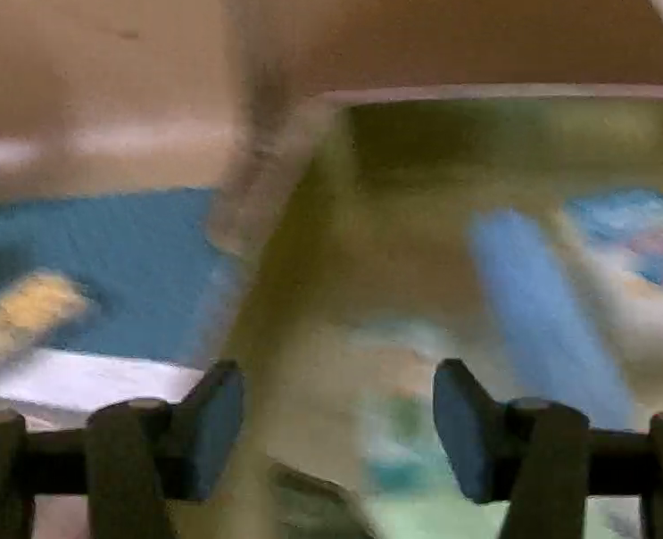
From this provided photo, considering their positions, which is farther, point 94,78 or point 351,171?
point 94,78

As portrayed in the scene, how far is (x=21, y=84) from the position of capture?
52.9 cm

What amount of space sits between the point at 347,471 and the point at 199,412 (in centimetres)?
20.1

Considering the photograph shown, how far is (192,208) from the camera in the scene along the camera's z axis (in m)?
0.50

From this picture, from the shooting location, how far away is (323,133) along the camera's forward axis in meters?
0.41

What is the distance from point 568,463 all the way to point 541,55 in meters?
0.42

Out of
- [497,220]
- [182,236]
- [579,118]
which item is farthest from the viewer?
[182,236]

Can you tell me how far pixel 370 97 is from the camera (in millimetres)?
428

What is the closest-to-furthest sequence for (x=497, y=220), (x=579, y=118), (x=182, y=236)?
(x=497, y=220), (x=579, y=118), (x=182, y=236)

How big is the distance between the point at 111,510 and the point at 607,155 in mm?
425

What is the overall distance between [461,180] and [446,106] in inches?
2.20

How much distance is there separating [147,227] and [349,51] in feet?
0.65

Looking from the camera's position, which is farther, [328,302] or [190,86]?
[190,86]

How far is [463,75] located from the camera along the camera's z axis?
1.536 ft

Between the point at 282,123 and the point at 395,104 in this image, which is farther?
the point at 282,123

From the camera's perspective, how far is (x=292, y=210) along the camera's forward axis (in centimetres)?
35.4

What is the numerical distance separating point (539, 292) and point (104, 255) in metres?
0.31

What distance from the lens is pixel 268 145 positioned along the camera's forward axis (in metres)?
0.53

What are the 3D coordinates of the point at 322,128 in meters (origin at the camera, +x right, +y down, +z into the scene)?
(-0.006, -0.087, 0.407)

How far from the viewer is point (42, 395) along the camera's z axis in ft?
1.16

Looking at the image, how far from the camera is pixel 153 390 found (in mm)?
347

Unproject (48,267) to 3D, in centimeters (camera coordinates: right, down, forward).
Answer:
(-20.8, 0.1, 46.1)

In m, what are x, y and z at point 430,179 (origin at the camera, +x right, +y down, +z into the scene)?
(0.068, -0.061, 0.454)
